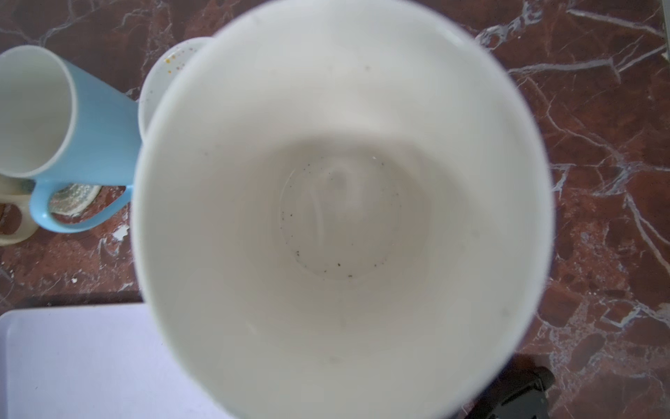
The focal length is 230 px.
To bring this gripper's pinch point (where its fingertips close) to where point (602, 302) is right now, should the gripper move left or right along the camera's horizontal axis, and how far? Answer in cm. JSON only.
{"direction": "right", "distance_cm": 25.0}

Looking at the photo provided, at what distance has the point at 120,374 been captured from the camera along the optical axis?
260 mm

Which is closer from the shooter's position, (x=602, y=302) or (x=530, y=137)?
(x=530, y=137)

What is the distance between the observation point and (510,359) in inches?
8.59

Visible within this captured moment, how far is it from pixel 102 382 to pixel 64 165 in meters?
0.242

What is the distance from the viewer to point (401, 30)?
48 mm

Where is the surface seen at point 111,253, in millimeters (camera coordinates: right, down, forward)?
(-246, 45, 270)

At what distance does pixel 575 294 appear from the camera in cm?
21.5

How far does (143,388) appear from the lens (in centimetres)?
25.6

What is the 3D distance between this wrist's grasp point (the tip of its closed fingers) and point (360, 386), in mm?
41

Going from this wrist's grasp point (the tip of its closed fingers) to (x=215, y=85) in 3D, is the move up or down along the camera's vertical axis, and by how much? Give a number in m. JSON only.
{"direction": "up", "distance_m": 0.077}

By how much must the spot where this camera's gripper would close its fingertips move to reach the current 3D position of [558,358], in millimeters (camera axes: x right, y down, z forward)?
(213, 74, 120)

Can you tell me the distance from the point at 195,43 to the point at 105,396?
351mm

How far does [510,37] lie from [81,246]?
50.7 cm

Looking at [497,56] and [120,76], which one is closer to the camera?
[497,56]

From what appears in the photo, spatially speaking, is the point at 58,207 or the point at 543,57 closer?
the point at 543,57

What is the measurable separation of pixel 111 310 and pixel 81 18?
1.079ft

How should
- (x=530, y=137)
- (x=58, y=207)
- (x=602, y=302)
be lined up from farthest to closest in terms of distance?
1. (x=58, y=207)
2. (x=602, y=302)
3. (x=530, y=137)

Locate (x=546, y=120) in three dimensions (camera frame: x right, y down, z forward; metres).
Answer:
(0.209, -0.080, 0.223)

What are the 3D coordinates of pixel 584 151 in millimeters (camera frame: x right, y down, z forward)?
(240, -52, 219)

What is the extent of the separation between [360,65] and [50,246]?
1.346 ft

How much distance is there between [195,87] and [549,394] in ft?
1.100

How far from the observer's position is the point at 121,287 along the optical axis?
0.267 meters

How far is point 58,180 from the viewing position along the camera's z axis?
16.6 cm

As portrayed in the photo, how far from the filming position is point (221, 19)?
10.42 inches

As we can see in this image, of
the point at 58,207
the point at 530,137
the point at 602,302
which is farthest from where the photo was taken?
the point at 58,207

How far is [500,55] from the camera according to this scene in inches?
9.06
